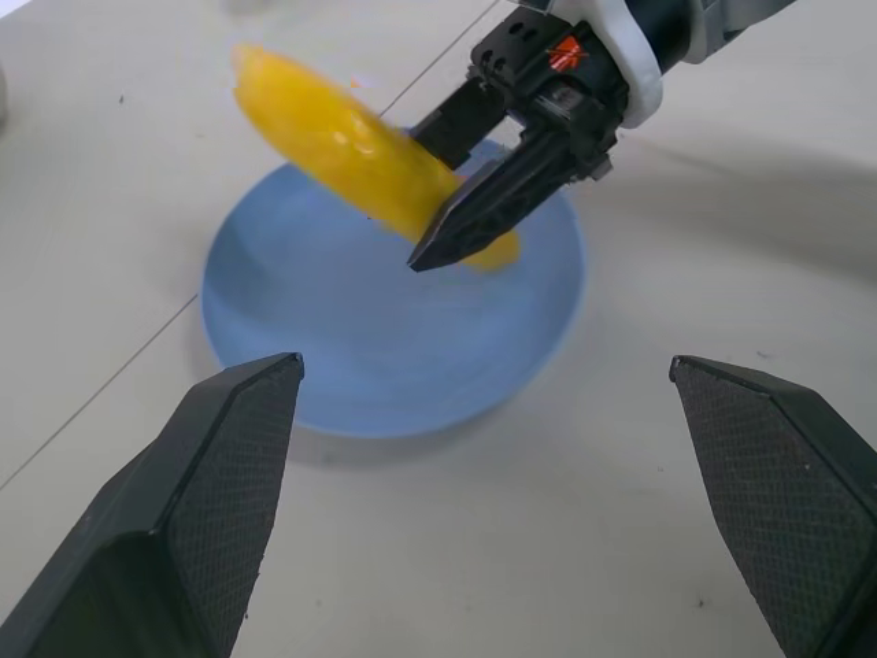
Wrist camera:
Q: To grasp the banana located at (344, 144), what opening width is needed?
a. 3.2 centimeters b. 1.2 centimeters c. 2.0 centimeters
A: a. 3.2 centimeters
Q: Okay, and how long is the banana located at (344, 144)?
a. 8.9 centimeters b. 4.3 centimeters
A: a. 8.9 centimeters
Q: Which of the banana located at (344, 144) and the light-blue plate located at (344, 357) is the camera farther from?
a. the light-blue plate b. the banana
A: a. the light-blue plate
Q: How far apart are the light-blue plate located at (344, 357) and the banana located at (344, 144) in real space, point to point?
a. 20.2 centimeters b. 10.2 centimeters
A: b. 10.2 centimeters
